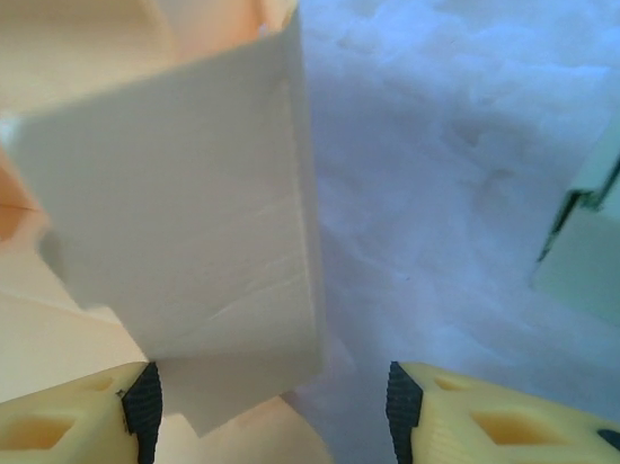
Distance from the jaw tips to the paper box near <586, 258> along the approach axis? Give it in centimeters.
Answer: About 3 centimeters along the axis.
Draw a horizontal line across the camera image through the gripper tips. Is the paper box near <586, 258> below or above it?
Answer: In the camera image, the paper box near <586, 258> is above the gripper tips.
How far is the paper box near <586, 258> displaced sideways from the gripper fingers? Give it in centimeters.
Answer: My estimate is 8 centimeters right.
